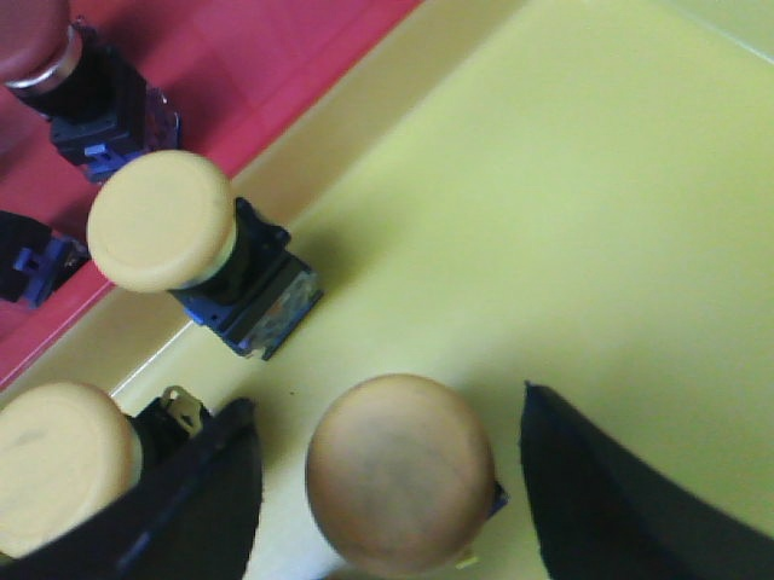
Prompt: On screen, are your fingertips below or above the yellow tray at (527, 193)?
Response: below

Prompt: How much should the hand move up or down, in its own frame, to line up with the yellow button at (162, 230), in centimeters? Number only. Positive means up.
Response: 3.0

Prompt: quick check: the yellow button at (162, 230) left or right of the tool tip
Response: left

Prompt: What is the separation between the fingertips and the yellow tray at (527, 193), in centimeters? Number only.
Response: 12.6

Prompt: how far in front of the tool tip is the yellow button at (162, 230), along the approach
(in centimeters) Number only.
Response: 4.2

